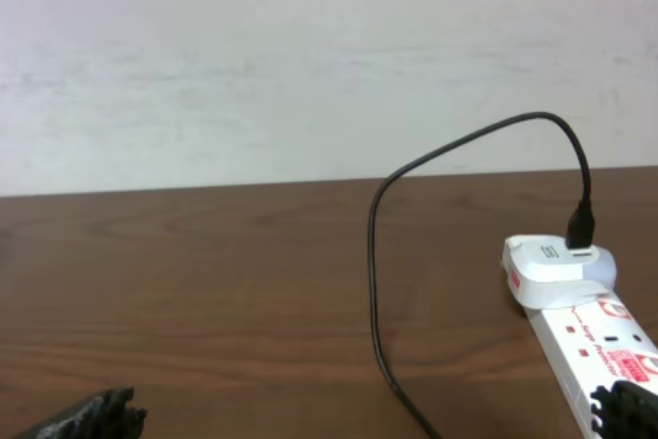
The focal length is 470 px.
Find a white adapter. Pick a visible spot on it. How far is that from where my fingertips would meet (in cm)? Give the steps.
Where the fingertips would meet: at (354, 432), depth ≈ 9.5 cm
White adapter: at (558, 275), depth ≈ 32.7 cm
Ahead = object depth − fingertip depth = 32.7 − 9.5 = 23.2 cm
Right of the fingertips ≈ 14.1 cm
Down from the fingertips ≈ -2.3 cm
Total distance = √(ahead² + right² + down²) = √(23.2² + 14.1² + (-2.3)²) = 27.2 cm
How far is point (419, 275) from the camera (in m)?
0.43
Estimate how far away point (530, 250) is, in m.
0.34
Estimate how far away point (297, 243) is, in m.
0.49
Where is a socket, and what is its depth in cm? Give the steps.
Pixel: (600, 351)
Edge pixels: (562, 390), (655, 346)
Size in pixels = √((655 − 562)² + (390 − 346)²) = 103 px
Physical size ≈ 6.7 cm
Depth = focal length × physical size ÷ size in pixels = 470 × 6.7 ÷ 103 = 30.6 cm
